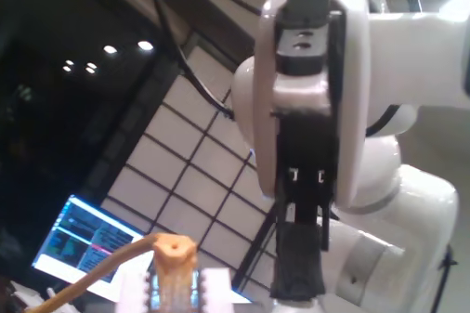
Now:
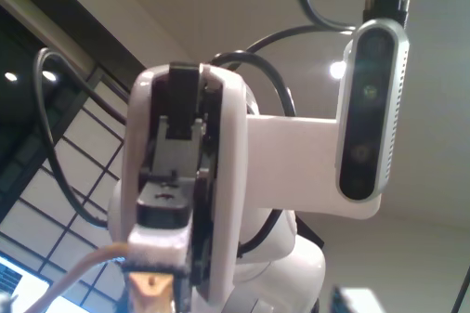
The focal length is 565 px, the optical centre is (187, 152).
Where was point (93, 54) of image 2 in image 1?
[187, 19]
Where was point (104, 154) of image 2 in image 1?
[203, 118]
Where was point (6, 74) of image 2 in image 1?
[105, 48]
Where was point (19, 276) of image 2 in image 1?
[131, 237]
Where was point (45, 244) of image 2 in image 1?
[153, 207]
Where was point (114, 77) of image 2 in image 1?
[210, 40]
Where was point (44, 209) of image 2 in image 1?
[149, 174]
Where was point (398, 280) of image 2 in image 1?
out of view
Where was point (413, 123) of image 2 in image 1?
out of view
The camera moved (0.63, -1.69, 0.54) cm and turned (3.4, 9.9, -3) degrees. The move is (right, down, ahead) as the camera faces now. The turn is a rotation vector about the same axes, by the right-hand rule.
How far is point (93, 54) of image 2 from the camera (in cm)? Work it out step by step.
In image 1: (187, 19)
Lens distortion: small
With the camera's turn undone = (187, 19) rotated by (-3.4, -9.9, 3) degrees = (95, 50)
Disparity in y = 50 - 54 = -4 px, too small to triangulate
Depth ~ 265.2 cm
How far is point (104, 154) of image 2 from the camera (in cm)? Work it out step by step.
In image 1: (203, 118)
Lens distortion: small
With the camera's turn undone = (203, 118) rotated by (-3.4, -9.9, 3) degrees = (106, 150)
Disparity in y = 150 - 154 = -4 px, too small to triangulate
Depth ~ 269.2 cm
